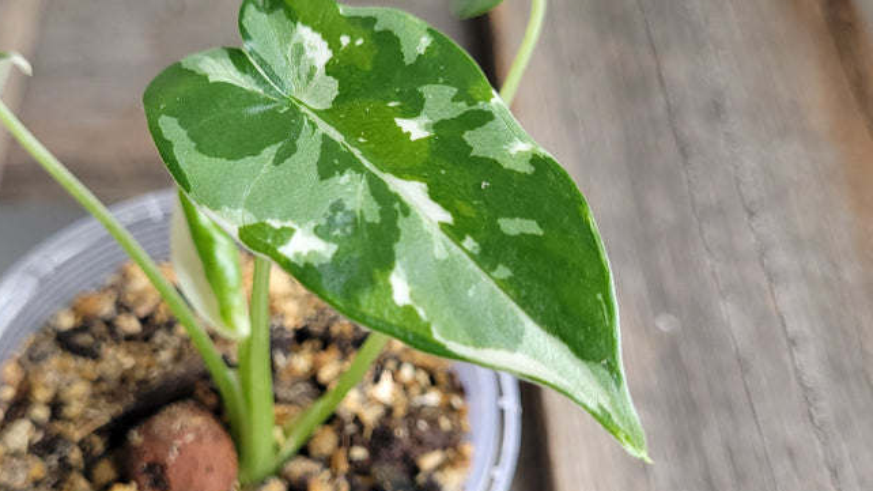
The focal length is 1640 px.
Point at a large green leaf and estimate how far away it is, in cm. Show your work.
Pixel: (397, 189)
Opposite edges: (197, 55), (642, 434)
Span in the image = √((642 - 197)² + (434 - 55)²) = 585 px
Real span ≈ 9.3 cm
Depth = focal length × real span / span in the image = 1640 × 9.3 / 585 = 26.1 cm
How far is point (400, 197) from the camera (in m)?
0.261
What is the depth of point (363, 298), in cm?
25.1
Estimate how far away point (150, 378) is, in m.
0.379
